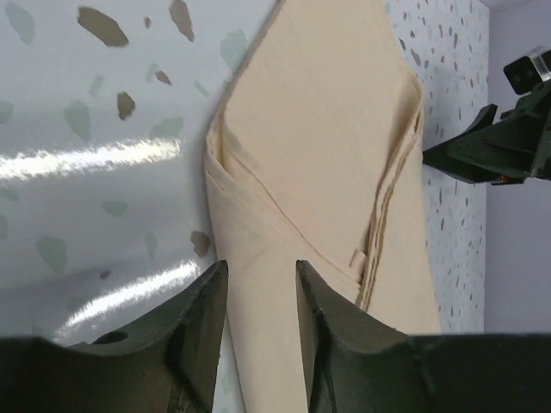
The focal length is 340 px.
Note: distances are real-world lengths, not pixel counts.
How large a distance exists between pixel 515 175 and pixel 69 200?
38.6 cm

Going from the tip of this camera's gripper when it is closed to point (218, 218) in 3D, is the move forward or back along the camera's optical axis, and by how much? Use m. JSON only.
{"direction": "forward", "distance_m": 0.041}

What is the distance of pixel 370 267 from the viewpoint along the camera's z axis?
31.1 cm

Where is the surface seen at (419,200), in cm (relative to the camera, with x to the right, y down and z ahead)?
(15.8, -1.1, 38.2)

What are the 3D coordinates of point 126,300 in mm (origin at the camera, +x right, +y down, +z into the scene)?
(-74, 44, 161)

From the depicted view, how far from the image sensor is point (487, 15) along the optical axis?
622 millimetres

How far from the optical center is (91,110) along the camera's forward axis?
0.145 metres

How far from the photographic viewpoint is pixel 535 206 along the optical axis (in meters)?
0.667

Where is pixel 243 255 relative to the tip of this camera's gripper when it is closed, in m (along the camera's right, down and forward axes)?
(-0.014, 0.003, 0.052)

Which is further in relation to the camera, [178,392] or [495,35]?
[495,35]

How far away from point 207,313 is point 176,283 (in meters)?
0.085

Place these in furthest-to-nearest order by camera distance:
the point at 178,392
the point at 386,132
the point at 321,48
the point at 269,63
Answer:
the point at 386,132, the point at 321,48, the point at 269,63, the point at 178,392

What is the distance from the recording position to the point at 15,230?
12.8 cm

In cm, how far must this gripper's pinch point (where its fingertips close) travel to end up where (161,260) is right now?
5.9

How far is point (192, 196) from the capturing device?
0.184 meters

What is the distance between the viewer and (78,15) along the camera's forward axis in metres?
0.139

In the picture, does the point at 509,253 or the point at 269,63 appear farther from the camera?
the point at 509,253

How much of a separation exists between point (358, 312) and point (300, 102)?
0.583 feet

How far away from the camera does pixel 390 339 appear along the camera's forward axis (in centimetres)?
6.7

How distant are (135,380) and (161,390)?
0.042 ft

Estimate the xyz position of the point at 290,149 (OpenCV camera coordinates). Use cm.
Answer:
(0.6, -4.1, 23.0)

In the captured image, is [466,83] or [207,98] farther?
[466,83]

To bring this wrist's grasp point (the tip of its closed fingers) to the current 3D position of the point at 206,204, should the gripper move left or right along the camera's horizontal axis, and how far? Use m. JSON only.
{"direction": "left", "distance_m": 0.034}

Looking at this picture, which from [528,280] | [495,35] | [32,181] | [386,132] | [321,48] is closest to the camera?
[32,181]

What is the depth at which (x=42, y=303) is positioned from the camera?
136 mm

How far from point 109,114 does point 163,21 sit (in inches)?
2.21

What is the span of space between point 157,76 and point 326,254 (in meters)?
0.177
